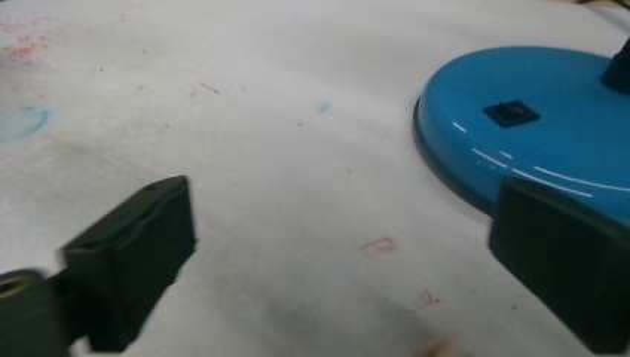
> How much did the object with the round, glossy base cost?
The photo can't tell us what it cost.
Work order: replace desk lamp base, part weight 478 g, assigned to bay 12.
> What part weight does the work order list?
The work order lists a part weight of 478 g.
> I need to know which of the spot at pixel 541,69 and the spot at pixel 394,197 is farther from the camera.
the spot at pixel 541,69
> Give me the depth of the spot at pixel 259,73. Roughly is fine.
246 millimetres
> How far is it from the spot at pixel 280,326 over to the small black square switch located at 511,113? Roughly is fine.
142 millimetres
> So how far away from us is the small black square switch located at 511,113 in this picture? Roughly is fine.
155 millimetres
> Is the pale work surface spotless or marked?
It's marked, with reddish and blue smudges and small specks on it.
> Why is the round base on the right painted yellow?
It's blue, not yellow.
